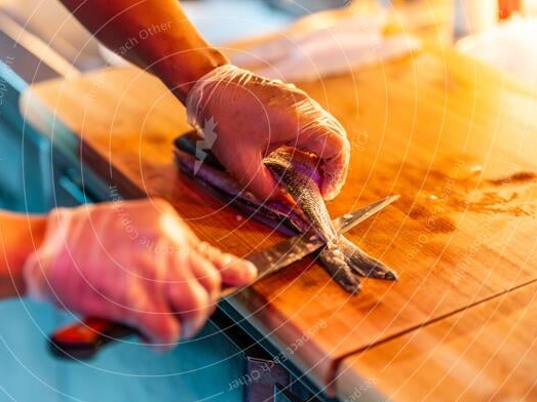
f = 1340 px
the pink latex glove seen at (x=132, y=267) est. width	91 mm
the small fish seen at (x=283, y=211) width (real)	64 mm
the knife seen at (x=263, y=263) real-world length	305 mm
